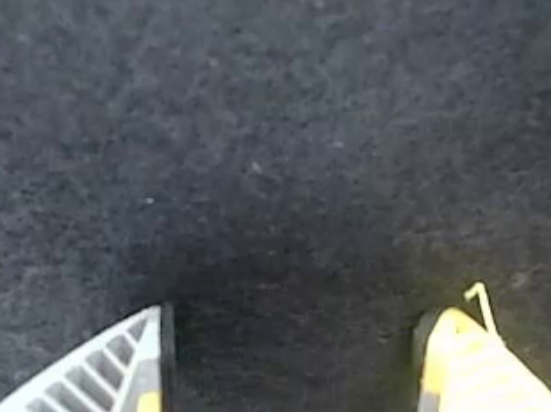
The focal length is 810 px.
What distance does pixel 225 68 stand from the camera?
94mm

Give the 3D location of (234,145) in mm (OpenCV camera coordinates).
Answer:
(-5, -7, 100)

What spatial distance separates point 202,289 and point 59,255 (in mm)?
20

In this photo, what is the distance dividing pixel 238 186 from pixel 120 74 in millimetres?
21

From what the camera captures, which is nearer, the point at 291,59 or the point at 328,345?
the point at 291,59

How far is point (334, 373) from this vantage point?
12.1 cm

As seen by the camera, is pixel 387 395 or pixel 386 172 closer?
pixel 386 172

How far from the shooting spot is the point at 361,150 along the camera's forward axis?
0.10 metres

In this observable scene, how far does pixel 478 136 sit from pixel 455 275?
0.02 metres

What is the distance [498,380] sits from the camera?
3.97 inches

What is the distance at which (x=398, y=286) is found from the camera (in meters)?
0.11

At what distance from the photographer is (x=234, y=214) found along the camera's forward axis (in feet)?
0.34

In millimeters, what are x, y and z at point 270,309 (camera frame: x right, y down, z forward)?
(-1, 14, 114)

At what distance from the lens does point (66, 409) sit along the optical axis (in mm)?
95

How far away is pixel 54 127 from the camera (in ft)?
0.32

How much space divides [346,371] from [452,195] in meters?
0.03

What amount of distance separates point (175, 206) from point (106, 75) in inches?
0.77

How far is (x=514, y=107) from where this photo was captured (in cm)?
9.9

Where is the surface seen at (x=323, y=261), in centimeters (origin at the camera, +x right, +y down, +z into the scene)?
(0.6, 0.7, 11.0)

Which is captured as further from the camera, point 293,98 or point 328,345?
point 328,345
